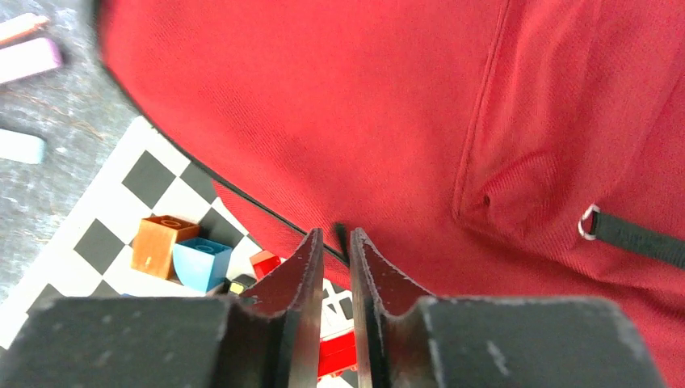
how far is the red fabric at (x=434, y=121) in front of gripper along the direction its pointing
(in cm) Answer: Approx. 5 centimeters.
how much to nudge the hand left or right for the black zipper track
(in cm) Answer: 7 centimeters left.
I'm aiming for the black strap at (x=615, y=230): left or right from here? Answer: Right.
left or right of the jaws: the red fabric Answer: Right.
So how far away from us is the black zipper track in this picture in cm? Answer: Approx. 17 centimeters.
